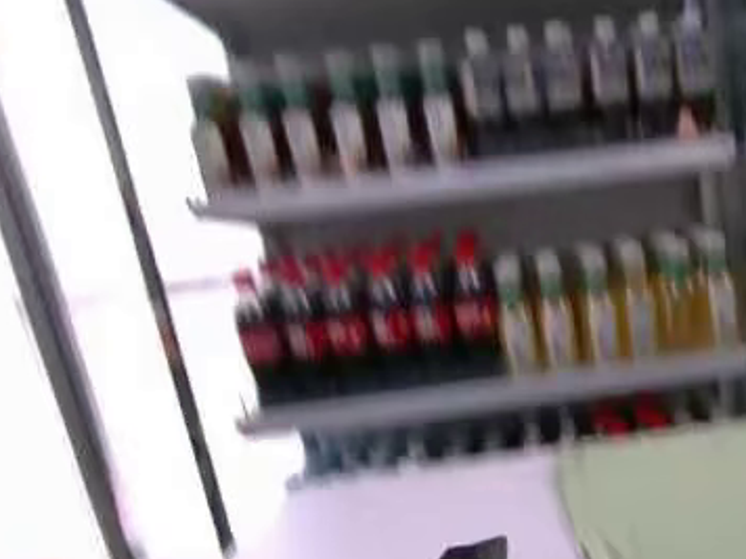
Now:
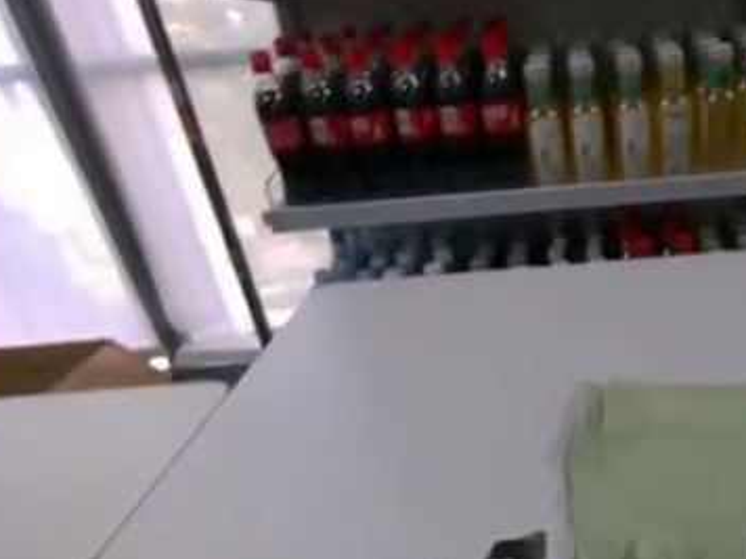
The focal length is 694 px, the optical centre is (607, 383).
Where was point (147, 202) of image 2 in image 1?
[118, 417]
